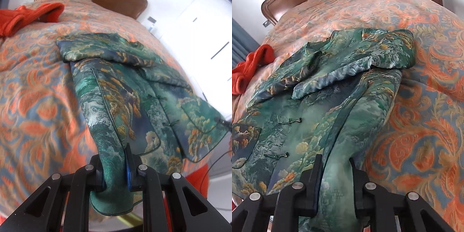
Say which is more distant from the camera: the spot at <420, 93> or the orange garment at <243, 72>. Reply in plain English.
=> Checking the spot at <420, 93> against the orange garment at <243, 72>, the farther from the camera turns out to be the orange garment at <243, 72>.
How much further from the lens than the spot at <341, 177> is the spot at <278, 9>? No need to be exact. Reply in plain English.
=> The depth gap between the spot at <341, 177> and the farther spot at <278, 9> is 132 centimetres.
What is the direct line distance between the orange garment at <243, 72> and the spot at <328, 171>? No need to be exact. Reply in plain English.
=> The Euclidean distance from the orange garment at <243, 72> to the spot at <328, 171> measures 102 centimetres.
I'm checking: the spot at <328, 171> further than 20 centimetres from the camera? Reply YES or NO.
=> NO
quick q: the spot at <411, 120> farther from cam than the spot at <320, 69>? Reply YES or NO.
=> NO
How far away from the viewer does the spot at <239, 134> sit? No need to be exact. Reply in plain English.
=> The camera is separated from the spot at <239, 134> by 34 centimetres.
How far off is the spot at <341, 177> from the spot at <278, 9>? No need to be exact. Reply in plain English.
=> The estimated distance from the spot at <341, 177> to the spot at <278, 9> is 227 centimetres.
